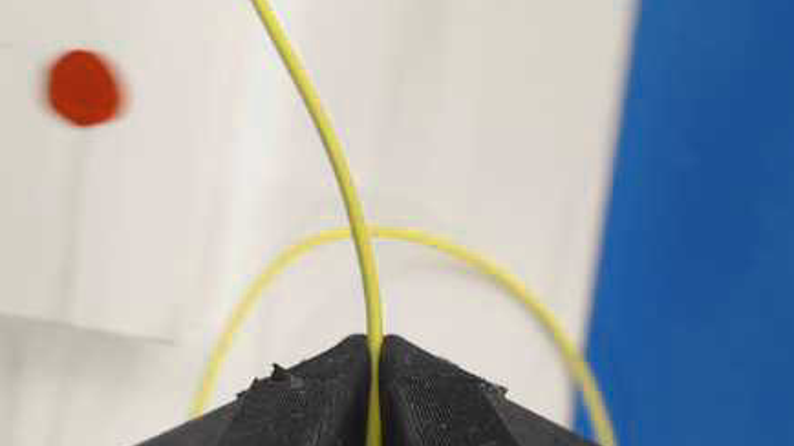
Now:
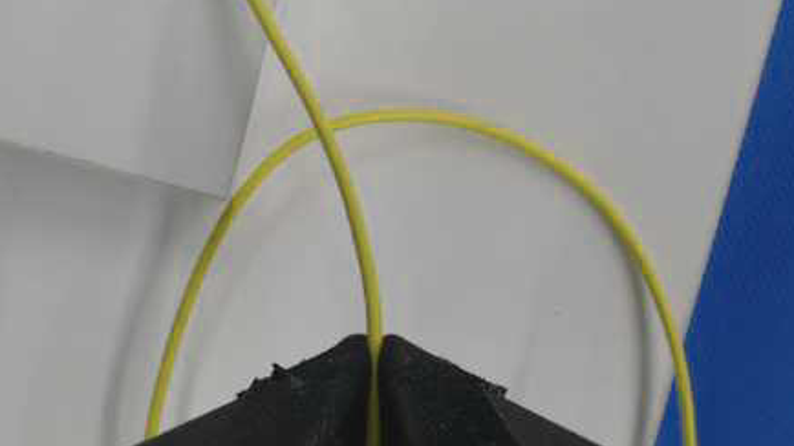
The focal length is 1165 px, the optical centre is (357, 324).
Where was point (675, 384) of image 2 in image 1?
out of view
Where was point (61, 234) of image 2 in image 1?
[51, 382]
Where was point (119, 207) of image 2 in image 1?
[97, 355]
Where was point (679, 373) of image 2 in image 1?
hidden
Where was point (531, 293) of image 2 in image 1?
hidden
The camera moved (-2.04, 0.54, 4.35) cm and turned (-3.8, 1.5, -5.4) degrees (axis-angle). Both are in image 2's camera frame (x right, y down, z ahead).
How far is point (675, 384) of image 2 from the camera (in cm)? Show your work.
Match in image 1: out of view, so can't triangulate
Depth ≈ 22.2 cm
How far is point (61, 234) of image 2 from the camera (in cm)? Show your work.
Match in image 1: (51, 382)
Lens distortion: small
Corrected for the turn = (51, 382) rotated by (3.8, -1.5, 5.4) degrees = (18, 274)
Shift in x = 18 − 61 = -43 px
Pixels from centre = 18 − 357 = -339 px
Depth = (focal length × move right − pixels from centre × move ahead) / shift = (1165 × (-2.04) − (-339) × 4.35) / (-43) = (-2376.6 − (-1474.65)) / (-43) = -901.95 / (-43) = 21.0 cm
